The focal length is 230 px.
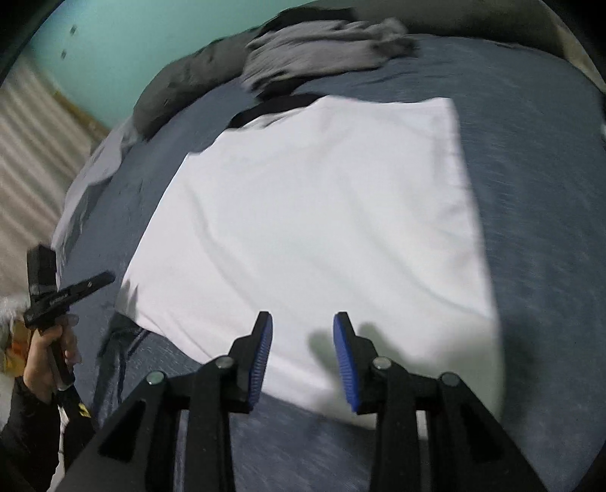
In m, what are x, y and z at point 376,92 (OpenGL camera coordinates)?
(0.119, 0.267, -0.286)

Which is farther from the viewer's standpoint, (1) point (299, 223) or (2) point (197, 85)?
(2) point (197, 85)

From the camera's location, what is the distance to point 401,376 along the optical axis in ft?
0.224

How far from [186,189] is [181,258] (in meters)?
0.143

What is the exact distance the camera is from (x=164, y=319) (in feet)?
0.813

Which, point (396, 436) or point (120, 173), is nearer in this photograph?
point (396, 436)

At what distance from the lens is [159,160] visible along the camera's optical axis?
544 millimetres

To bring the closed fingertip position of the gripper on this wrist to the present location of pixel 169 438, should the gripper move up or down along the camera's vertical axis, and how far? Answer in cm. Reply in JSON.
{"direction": "down", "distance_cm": 2.2}

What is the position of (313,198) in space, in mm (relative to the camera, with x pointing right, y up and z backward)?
(12, 60, -226)

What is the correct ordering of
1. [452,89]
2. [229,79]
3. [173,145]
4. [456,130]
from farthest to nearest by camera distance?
[229,79], [173,145], [452,89], [456,130]

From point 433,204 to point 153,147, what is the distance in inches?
36.27

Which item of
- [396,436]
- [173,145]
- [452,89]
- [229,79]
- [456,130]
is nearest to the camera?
[396,436]

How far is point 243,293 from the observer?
0.700 ft

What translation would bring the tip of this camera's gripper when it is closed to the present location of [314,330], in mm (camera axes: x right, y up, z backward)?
(8, -17, -41)

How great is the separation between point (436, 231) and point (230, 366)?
0.541 ft

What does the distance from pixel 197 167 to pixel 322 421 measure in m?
0.423

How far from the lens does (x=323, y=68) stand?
0.358m

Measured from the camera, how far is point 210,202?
302 mm

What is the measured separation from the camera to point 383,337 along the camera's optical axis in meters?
0.146

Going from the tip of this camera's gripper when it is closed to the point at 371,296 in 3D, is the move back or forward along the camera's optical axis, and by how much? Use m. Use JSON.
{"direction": "forward", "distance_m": 0.033}

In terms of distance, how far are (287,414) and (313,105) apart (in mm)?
354

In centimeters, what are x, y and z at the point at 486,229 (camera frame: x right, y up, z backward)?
(15.5, 2.6, -14.9)

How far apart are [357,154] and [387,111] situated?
92 millimetres

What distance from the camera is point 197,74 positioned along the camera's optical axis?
0.601 metres

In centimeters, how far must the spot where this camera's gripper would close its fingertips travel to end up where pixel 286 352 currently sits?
5.6

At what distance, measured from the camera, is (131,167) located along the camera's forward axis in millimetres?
712
